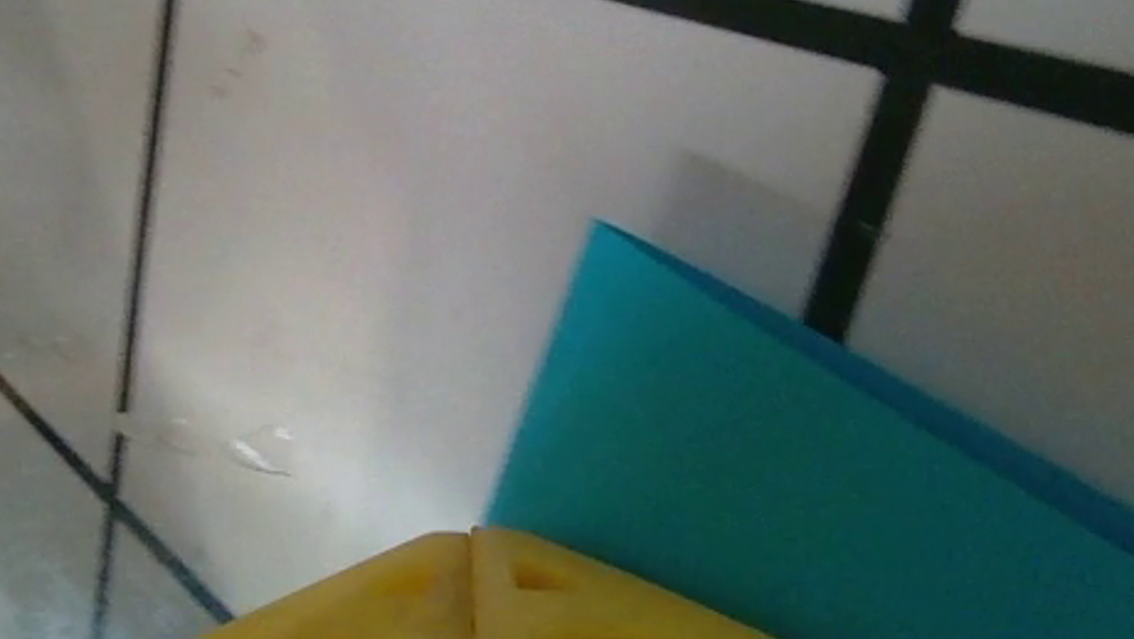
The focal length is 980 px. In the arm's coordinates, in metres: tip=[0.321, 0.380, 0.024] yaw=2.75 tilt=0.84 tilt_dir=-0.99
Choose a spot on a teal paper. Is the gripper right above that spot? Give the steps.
Teal paper: at (703, 447)
Spot straight below the gripper: (539, 552)
Gap right in the picture ≈ 0.025 m
Gap up in the picture ≈ 0.017 m
Picture right, in the arm's axes = (cos(yaw), sin(yaw)) = (cos(2.75), sin(2.75)) = (-0.924, 0.382)
Picture up, in the arm's axes = (-sin(yaw), cos(yaw)) = (-0.382, -0.924)
Move = gap right * picture right + gap up * picture up = 0.025 * (-0.924, 0.382) + 0.017 * (-0.382, -0.924) = (-0.030, -0.006) m
New position = tip + move = (0.321, 0.380) + (-0.030, -0.006) = (0.291, 0.374) m
Distance to move = sqrt((-0.030)^2 + (-0.006)^2) = 0.031 m
Lined up (within 0.02 m)? 0.031 >= 0.02, so no
